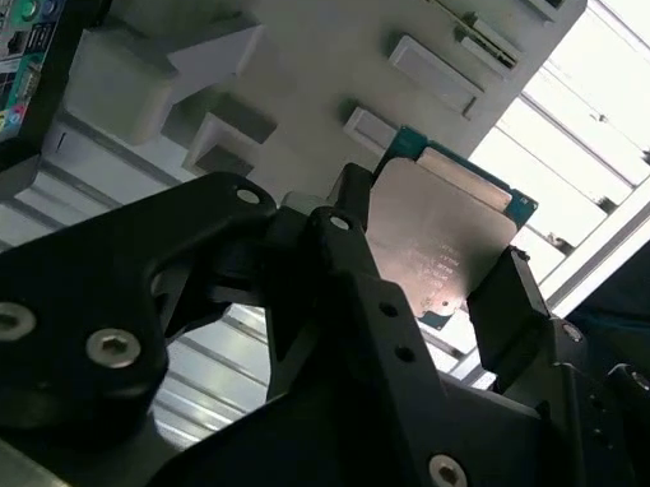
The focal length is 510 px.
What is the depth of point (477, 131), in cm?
30.7
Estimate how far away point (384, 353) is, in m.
0.074
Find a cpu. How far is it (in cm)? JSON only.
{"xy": [439, 230], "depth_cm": 14.1}
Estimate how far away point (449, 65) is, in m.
0.283
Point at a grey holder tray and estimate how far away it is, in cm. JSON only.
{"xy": [310, 26], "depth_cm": 28.1}
